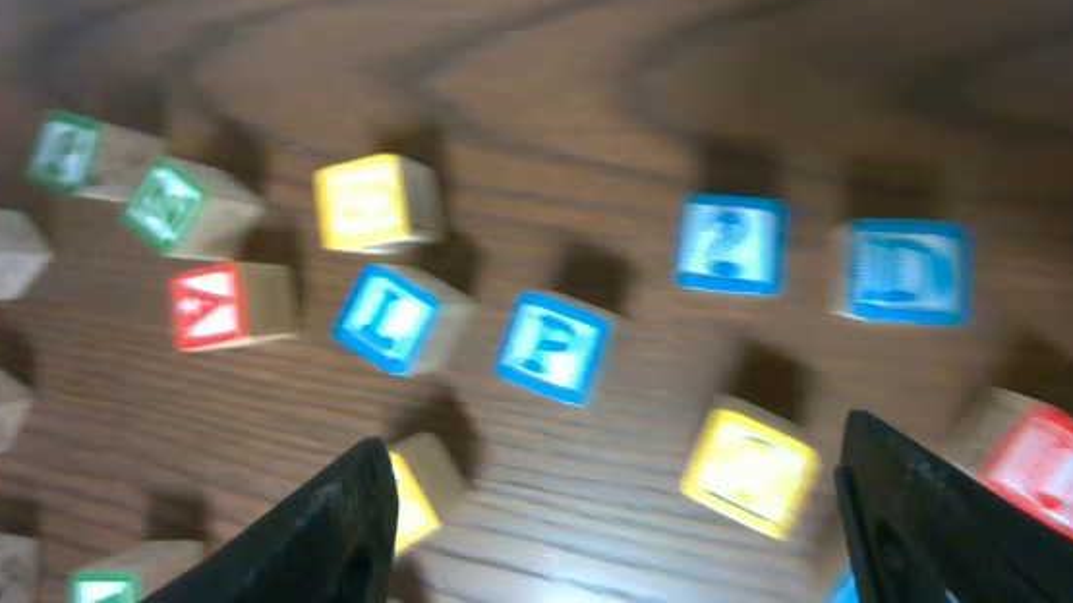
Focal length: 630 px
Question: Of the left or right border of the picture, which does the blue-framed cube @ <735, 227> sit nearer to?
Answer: Right.

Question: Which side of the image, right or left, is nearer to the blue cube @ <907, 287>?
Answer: Right.

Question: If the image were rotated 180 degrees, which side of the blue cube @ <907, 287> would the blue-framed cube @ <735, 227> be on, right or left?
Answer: Right.

